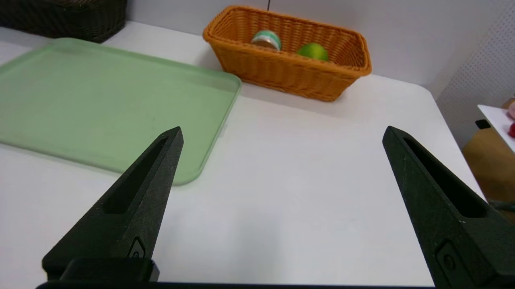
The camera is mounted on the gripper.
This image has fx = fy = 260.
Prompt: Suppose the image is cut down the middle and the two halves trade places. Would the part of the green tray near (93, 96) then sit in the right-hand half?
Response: yes

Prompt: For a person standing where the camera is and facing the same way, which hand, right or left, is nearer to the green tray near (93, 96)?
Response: left

